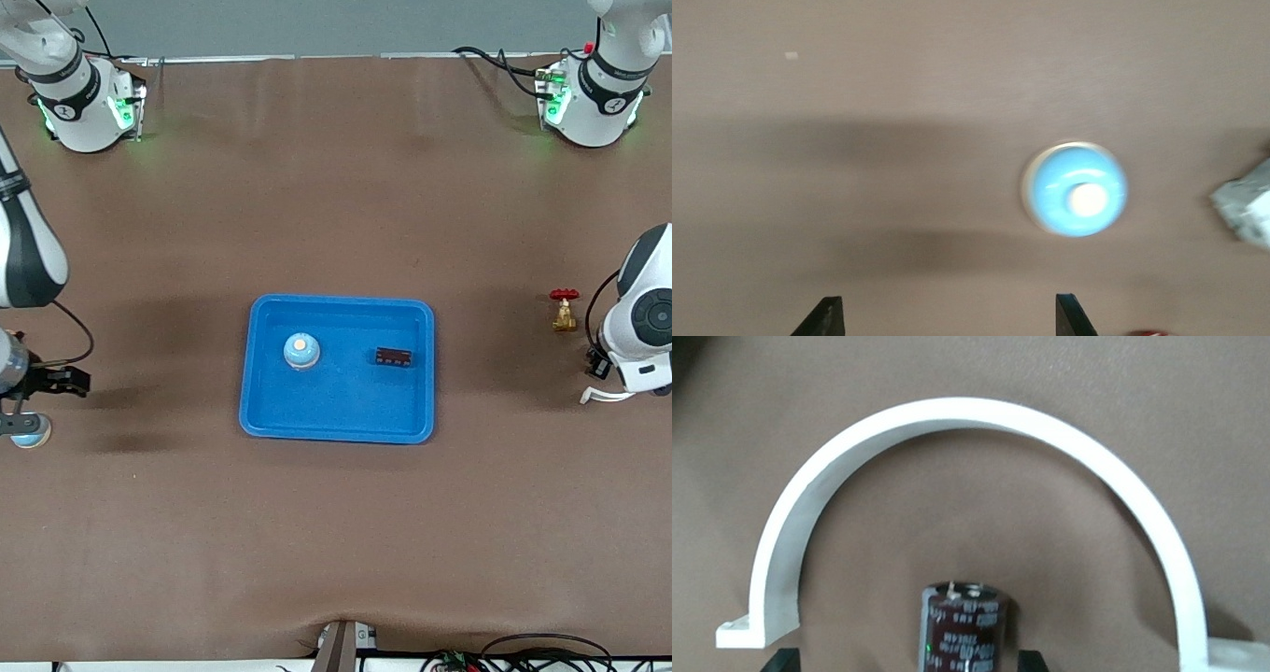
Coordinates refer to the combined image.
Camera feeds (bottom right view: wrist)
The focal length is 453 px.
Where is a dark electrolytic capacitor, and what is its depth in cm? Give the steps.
Pixel: (962, 664)
Edge pixels: (919, 656), (998, 661)
Span in pixels = √((998 − 919)² + (661 − 656)²) = 79 px
True span ≈ 2.7 cm
Depth = focal length × true span ÷ span in pixels = 453 × 2.7 ÷ 79 = 15.5 cm
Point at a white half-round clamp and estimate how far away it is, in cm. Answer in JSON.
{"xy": [969, 425], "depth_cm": 16.1}
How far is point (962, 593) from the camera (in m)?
0.159
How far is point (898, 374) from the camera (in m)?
0.175
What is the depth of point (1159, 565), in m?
0.150
